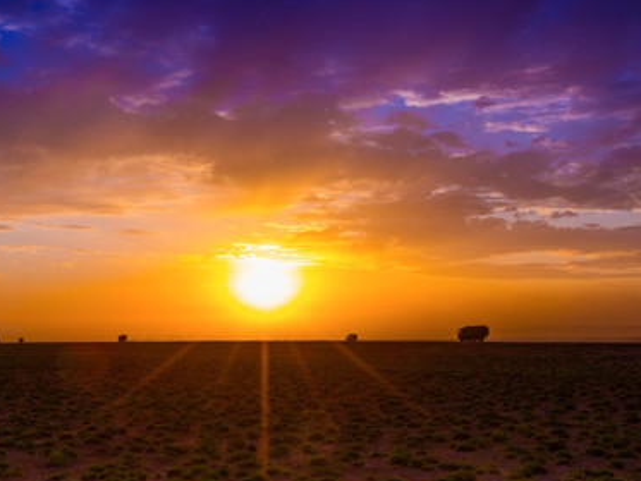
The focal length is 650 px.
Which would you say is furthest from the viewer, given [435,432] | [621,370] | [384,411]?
[621,370]

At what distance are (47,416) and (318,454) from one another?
49.2 ft

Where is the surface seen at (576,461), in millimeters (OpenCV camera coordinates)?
(8454, 7434, 23112)

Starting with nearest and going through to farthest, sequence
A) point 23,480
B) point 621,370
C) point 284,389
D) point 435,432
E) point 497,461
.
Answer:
point 23,480 < point 497,461 < point 435,432 < point 284,389 < point 621,370

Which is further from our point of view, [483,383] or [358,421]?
[483,383]

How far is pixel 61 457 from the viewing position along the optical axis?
2125cm

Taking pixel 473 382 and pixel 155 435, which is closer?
pixel 155 435

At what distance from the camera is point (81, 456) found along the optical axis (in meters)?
22.2

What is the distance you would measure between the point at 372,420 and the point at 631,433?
10.5 m

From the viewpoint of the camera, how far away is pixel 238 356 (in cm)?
7415

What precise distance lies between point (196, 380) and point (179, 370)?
874 centimetres

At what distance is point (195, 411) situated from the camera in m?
32.5

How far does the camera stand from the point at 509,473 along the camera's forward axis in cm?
2096

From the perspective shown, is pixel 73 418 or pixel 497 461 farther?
pixel 73 418

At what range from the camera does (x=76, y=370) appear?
55.3 metres

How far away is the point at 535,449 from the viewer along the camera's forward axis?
25.0 metres

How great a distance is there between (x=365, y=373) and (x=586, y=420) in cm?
2384

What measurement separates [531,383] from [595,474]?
2432 centimetres

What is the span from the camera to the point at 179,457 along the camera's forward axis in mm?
22332

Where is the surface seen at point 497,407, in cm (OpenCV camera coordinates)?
(901, 874, 3519)

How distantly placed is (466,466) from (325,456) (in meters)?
4.75

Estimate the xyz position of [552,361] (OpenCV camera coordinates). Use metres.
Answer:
(20.55, 10.97, 61.72)

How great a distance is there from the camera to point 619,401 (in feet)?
122
